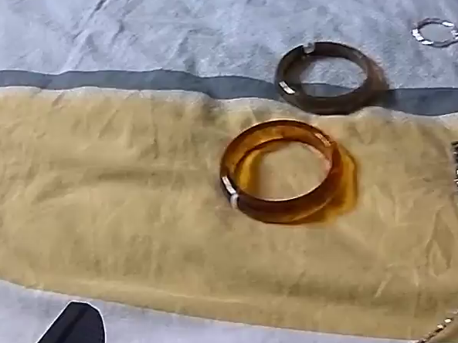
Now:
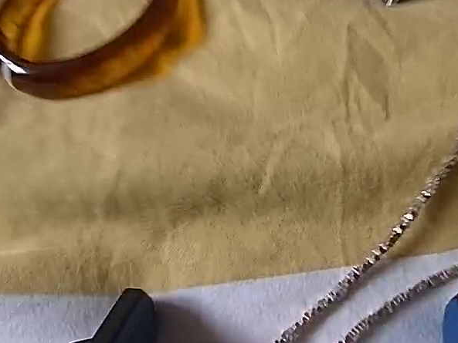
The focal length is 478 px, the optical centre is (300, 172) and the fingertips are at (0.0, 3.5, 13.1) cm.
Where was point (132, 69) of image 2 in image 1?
[311, 215]
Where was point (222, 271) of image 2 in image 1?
[348, 330]
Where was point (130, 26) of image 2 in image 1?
[313, 189]
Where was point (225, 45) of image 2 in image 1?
[366, 212]
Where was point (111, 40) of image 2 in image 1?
[301, 196]
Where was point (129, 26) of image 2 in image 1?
[312, 189]
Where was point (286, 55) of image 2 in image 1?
[400, 225]
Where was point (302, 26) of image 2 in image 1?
[411, 209]
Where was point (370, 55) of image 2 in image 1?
[446, 232]
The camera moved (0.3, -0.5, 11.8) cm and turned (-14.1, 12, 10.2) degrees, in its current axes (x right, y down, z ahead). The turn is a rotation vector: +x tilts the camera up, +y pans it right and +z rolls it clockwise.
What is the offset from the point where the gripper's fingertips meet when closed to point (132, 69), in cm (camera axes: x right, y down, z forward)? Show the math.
In image 1: (311, 215)
Lens distortion: too large to triangulate
Estimated depth ≈ 14.5 cm
Right of the camera ≈ -5.4 cm
Down from the camera ≈ -3.3 cm
Offset = (right, down, depth) − fingertips = (-5.4, -3.3, 14.5) − (0.0, 3.5, 13.1) = (-5.4, -6.8, 1.4) cm
Between the fingers? no
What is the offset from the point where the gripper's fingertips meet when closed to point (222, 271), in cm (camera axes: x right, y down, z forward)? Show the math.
In image 1: (348, 330)
Lens distortion: too large to triangulate
Estimated depth ≈ 11.6 cm
Right of the camera = (x − centre x) × depth ÷ focal length = (222 − 300) × 11.6 ÷ 478 = -1.9 cm
Down from the camera = (y − centre y) × depth ÷ focal length = (271 − 172) × 11.6 ÷ 478 = 2.4 cm
Offset = (right, down, depth) − fingertips = (-1.9, 2.4, 11.6) − (0.0, 3.5, 13.1) = (-1.9, -1.1, -1.5) cm
Between the fingers? maybe
